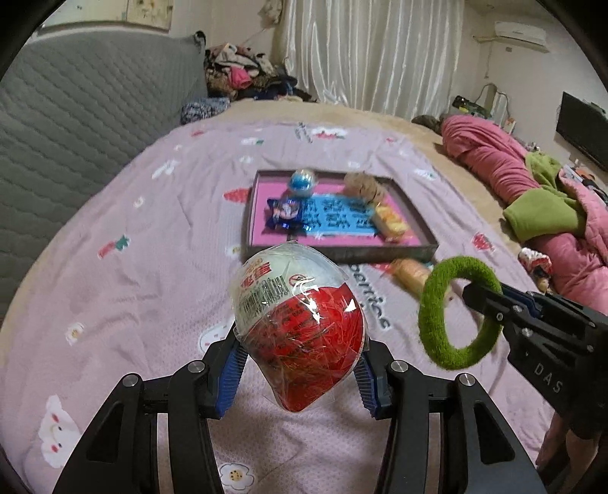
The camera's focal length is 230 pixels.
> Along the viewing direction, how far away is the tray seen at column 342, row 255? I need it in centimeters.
32.9
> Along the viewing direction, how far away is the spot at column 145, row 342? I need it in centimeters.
21.1
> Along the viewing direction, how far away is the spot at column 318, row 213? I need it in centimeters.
41.2
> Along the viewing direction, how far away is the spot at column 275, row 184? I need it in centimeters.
46.9
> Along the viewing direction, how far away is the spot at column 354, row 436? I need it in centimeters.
16.5
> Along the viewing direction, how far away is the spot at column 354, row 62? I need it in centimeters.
177.8
